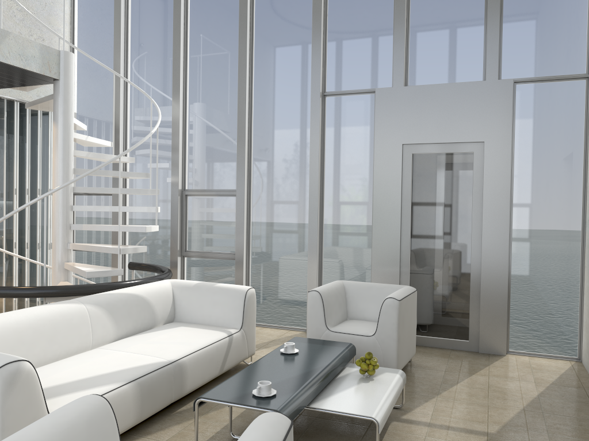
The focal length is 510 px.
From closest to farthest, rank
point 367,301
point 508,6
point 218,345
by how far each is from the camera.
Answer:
point 218,345 < point 367,301 < point 508,6

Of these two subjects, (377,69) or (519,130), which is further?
(377,69)

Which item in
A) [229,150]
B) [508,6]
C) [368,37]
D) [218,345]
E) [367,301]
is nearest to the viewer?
[218,345]

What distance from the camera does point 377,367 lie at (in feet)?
11.1

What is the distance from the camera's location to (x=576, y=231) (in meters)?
4.85

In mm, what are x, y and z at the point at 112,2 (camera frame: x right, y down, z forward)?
(-2425, -2915, 6794)

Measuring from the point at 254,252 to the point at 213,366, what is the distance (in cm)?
232

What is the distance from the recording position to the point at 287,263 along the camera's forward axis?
593 centimetres

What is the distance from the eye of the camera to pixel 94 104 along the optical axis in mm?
6926

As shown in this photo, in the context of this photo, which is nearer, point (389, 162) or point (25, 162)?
point (389, 162)

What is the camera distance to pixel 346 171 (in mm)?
5663

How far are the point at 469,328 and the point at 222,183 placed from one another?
324 cm

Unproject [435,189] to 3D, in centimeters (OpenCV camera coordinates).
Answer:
(144, -32, 524)

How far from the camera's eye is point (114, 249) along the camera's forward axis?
16.1 ft

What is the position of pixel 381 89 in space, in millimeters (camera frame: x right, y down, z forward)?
(922, -1390, 5396)

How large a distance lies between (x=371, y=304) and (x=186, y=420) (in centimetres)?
204

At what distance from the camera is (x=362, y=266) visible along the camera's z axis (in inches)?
221

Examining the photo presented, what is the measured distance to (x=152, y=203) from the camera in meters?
6.61

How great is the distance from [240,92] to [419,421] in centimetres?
413

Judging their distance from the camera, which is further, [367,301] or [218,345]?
[367,301]

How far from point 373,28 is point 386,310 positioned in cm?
315

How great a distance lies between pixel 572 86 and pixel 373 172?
6.74ft

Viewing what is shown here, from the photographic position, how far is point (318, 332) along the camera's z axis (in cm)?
439
